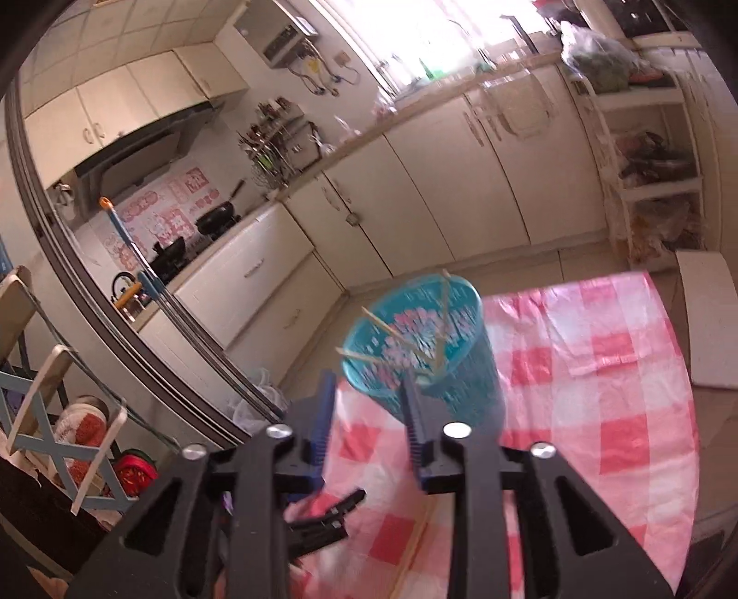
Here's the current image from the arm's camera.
**Question:** At what distance from the camera does the point at column 438, row 198 appear in inches? Digits only.
**Answer:** 42.9

**Question:** Figure out the depth difference between the point at column 366, row 84 and the closer point at column 479, row 413
In inches, please. Digits only.
**Answer:** 40.2

**Question:** How far away does the point at column 226, row 109 sit from the point where this was shot in inches? Digits only.
**Answer:** 59.7

**Question:** What's the straight distance from the point at column 438, row 198 over to the point at column 479, row 413 in inches? Digits only.
**Answer:** 41.0

